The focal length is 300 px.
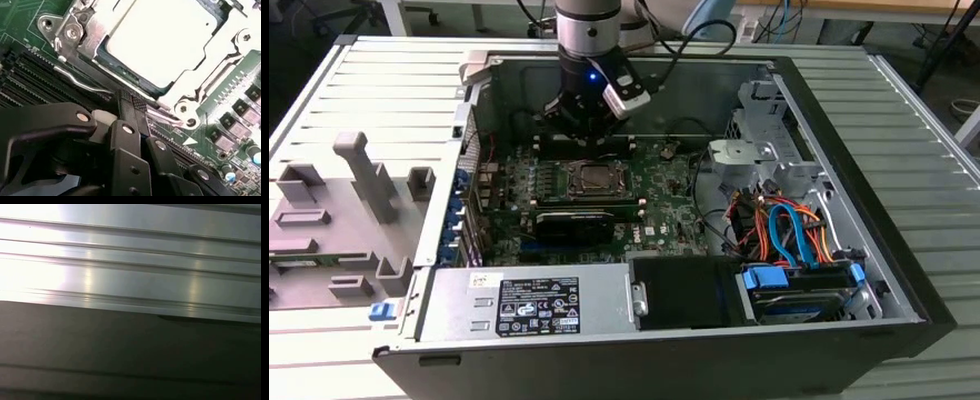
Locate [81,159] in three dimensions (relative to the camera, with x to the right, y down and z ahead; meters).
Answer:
(-0.018, 0.023, 0.111)

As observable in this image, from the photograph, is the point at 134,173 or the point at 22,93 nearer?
the point at 134,173

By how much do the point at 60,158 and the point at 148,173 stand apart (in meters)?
0.033

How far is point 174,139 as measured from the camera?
0.586 feet

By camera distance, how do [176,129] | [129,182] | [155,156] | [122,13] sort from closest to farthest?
[129,182] → [155,156] → [122,13] → [176,129]

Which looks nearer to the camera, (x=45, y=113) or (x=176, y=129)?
(x=45, y=113)

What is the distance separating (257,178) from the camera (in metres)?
0.195

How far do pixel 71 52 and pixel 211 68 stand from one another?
0.071 metres

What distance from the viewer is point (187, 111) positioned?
6.49 inches

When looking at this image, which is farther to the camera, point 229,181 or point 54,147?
point 229,181

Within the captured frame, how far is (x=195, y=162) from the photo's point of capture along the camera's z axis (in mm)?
184

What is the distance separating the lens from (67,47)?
15.0 cm

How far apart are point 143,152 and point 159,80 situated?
45 mm

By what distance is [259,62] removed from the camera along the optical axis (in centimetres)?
16.5

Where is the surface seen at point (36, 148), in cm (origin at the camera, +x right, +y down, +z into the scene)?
(-3.1, 1.7, 9.5)

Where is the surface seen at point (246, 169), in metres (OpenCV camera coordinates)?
(0.072, 0.045, 0.192)

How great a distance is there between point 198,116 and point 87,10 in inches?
3.29

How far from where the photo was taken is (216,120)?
176mm

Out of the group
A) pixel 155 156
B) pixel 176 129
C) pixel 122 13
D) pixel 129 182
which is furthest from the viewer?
pixel 176 129

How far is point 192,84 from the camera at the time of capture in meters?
0.159

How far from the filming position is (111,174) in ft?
0.289

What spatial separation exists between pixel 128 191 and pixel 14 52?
91mm

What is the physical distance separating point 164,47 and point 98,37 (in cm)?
3.2
